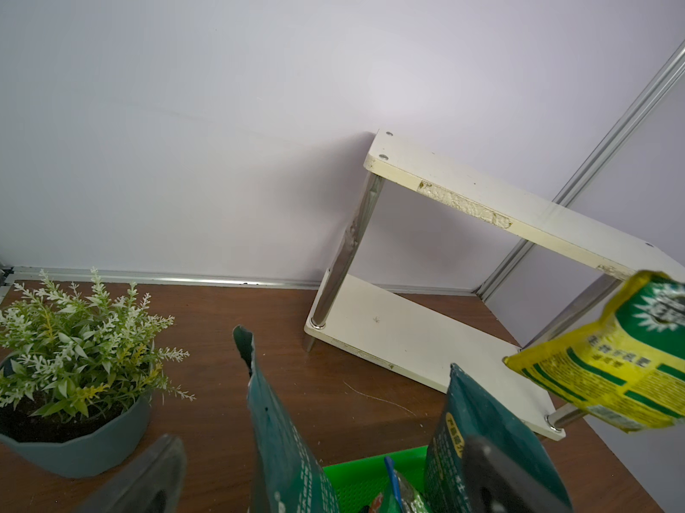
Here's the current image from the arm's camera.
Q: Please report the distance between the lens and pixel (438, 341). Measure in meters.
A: Depth: 0.593 meters.
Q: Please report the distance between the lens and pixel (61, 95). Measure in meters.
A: Depth: 0.360 meters.
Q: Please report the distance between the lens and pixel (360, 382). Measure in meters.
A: Depth: 0.520 meters.
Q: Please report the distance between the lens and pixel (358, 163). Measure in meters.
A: Depth: 0.556 meters.
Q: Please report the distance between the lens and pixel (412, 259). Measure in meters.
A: Depth: 0.764 meters.
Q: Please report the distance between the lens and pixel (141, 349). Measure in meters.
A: Depth: 0.266 meters.
